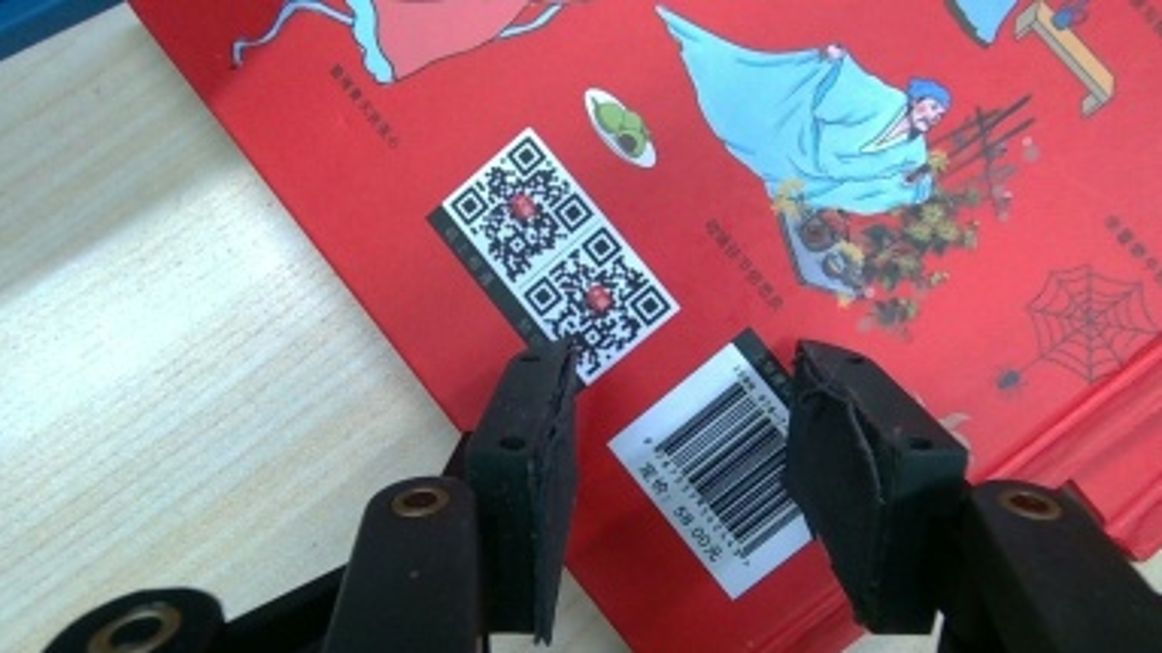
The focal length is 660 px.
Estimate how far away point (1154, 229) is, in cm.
9.4
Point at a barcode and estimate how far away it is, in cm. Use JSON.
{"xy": [726, 447], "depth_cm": 9.6}
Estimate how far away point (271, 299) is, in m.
0.127
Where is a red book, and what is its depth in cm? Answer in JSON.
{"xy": [951, 186], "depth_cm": 9.5}
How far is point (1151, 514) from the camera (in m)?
0.100
